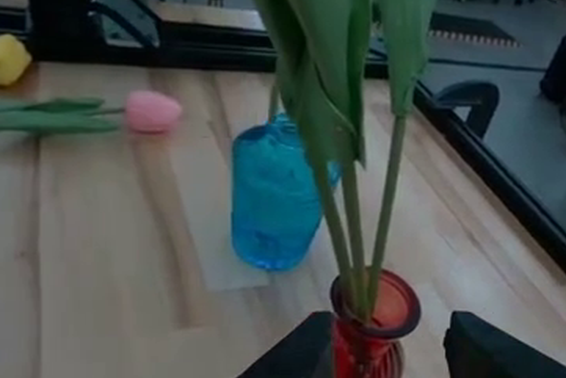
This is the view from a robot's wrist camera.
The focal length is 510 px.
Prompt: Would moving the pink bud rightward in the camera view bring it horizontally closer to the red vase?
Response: yes

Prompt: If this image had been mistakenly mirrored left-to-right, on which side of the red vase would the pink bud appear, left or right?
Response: right

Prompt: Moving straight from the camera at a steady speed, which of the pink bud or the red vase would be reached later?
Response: the pink bud

